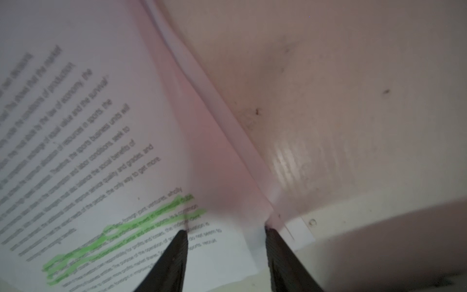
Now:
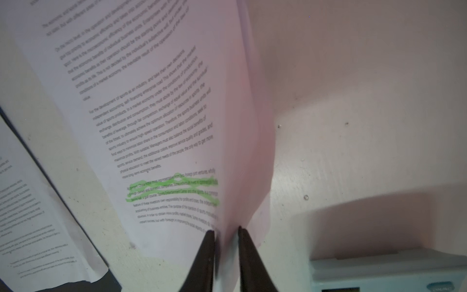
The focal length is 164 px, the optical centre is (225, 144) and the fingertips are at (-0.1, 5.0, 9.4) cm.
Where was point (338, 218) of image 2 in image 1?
[362, 245]
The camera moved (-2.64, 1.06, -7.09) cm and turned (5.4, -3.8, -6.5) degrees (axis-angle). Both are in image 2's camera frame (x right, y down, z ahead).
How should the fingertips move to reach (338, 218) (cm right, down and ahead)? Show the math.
Same point in image 1: (362, 245)
Lens distortion: small
With the camera's turn undone = (362, 245) rotated by (-5.4, 3.8, 6.5) degrees = (378, 293)
Shift in y = 293 − 218 = 75 px
Pixels from centre = 293 − 144 = 149 px
Depth = (focal length × move down − pixels from centre × move ahead) / shift = (164 × 1.06 − 149 × (-7.09)) / 75 = (173.84 − (-1056.41)) / 75 = 1230.25 / 75 = 16.4 cm
Right of the camera ≈ 11.3 cm
Down from the camera ≈ 6.9 cm
Offset = (right, down, depth) − fingertips = (11.3, 6.9, 16.4) − (-0.1, 5.0, 9.4) = (11.4, 1.9, 7.0) cm
Would the fingertips close on that exact spot? no
